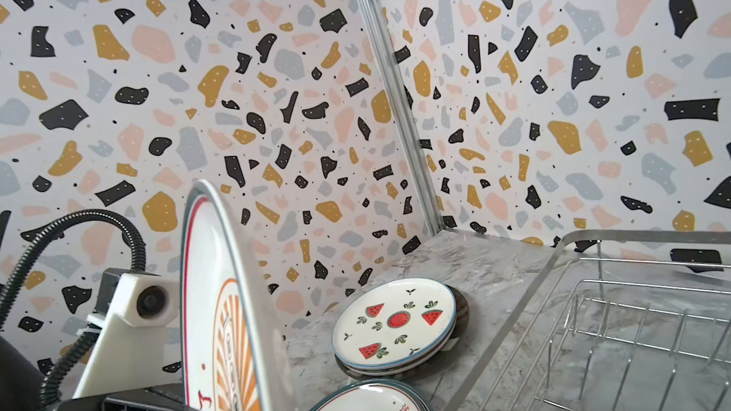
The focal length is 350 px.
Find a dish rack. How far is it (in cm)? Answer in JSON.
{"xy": [682, 390], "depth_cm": 35.2}
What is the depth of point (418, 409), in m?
0.408
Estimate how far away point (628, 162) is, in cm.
50.8
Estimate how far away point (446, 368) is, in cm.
48.9
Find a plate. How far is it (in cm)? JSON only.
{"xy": [399, 319], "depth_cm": 57.4}
